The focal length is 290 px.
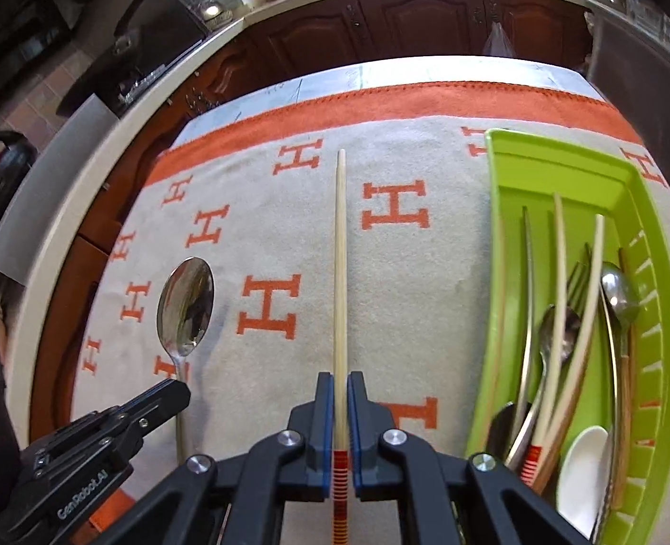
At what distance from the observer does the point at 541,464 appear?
8.7 cm

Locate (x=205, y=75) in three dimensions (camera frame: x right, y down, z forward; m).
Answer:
(-0.316, -0.496, 0.547)

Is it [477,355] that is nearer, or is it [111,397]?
[477,355]

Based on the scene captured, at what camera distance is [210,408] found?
0.564 ft

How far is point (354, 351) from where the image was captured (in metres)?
0.160

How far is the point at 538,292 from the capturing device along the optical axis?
0.454 ft

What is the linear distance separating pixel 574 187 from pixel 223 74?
81.3 centimetres

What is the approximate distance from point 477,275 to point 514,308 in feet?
0.098

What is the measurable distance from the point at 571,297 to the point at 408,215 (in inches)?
4.70

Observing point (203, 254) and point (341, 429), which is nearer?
point (341, 429)

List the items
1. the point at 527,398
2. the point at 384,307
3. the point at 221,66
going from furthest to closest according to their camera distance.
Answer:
1. the point at 221,66
2. the point at 384,307
3. the point at 527,398

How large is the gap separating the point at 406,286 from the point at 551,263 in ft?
0.313

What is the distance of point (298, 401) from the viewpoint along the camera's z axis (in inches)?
6.16

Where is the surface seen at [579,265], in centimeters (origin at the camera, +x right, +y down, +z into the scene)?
(15.2, -1.0, 13.4)

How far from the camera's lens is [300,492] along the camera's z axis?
5.8 centimetres

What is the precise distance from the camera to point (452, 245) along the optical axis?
17.1 cm

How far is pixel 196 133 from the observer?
0.405 m

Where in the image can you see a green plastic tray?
[661, 281]
